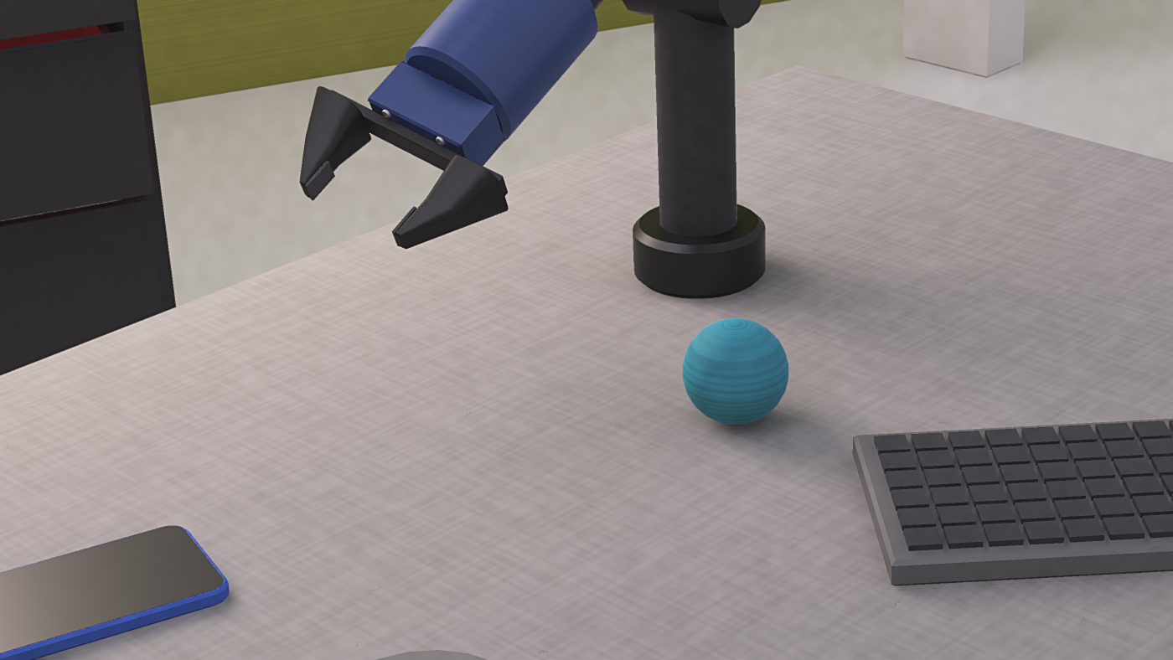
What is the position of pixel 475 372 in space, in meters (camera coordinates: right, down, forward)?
(-0.063, 0.024, 1.311)

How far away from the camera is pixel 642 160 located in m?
1.605

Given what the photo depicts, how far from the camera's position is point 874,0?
167.53 inches

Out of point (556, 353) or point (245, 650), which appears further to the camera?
point (556, 353)

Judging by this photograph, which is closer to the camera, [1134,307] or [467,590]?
[467,590]

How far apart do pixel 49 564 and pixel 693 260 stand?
17.33 inches

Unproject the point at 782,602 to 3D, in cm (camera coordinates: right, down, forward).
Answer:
(9.1, 12.7, 107.6)

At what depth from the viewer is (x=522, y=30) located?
1121 millimetres

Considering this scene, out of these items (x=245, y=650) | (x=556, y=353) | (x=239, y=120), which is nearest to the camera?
(x=245, y=650)

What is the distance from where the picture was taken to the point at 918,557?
1.081m

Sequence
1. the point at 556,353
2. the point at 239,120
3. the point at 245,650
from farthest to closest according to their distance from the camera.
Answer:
the point at 239,120 > the point at 556,353 > the point at 245,650

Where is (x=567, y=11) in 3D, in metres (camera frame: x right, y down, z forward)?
(-0.009, -0.156, 1.133)

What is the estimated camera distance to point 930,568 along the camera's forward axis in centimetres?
107.9

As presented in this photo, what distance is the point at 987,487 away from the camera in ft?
3.715

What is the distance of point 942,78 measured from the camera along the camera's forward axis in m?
3.847

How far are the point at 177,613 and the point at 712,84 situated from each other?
0.465 m

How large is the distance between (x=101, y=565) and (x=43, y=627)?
0.186 ft

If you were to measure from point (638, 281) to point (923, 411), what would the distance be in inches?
9.42

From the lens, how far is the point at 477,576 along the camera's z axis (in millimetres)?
1108

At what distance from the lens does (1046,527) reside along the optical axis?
1.095 metres

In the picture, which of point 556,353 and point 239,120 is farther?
point 239,120

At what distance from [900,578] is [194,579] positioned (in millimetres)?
333

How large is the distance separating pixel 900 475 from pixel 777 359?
0.344 feet
